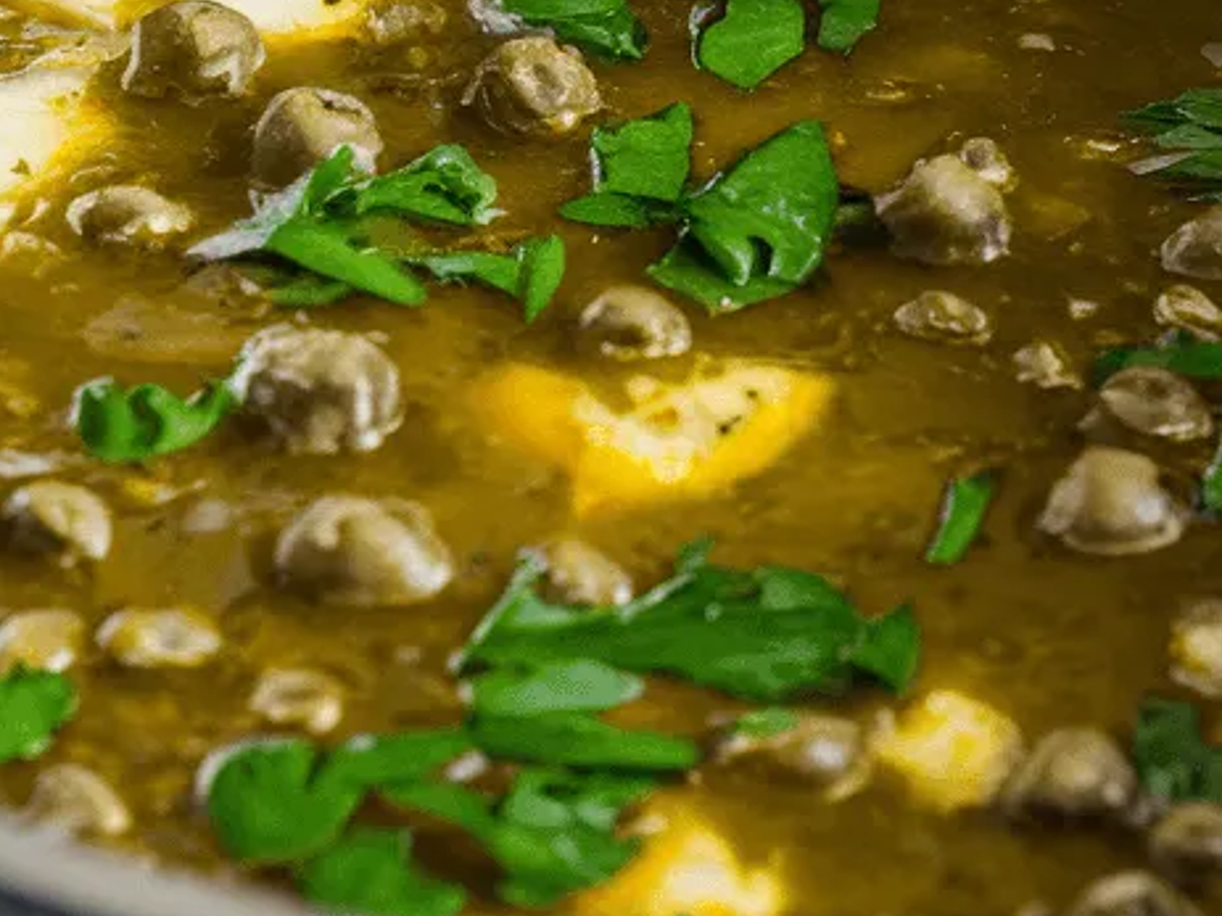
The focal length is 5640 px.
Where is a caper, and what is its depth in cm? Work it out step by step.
Position in the image: (362, 553)
Opposite edges: (275, 545), (452, 560)
Size in pixels = sqrt((452 - 275)^2 + (560 - 545)^2) = 178 px
True size: about 1.1 cm
Distance = focal length * true size / size in pixels = 5640 * 1.1 / 178 = 34.9 cm
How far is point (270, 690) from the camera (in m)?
0.362
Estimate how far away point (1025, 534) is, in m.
0.375
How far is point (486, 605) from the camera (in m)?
0.369
